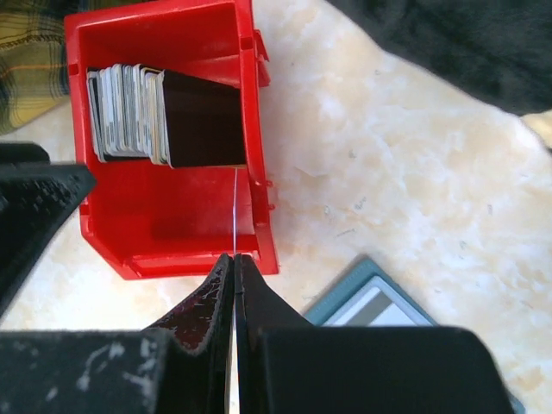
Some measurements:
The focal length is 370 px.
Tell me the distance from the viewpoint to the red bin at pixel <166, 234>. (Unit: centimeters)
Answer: 29.7 centimeters
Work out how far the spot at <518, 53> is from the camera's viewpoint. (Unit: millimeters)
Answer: 226 millimeters
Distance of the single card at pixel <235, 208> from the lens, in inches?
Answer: 11.6 inches
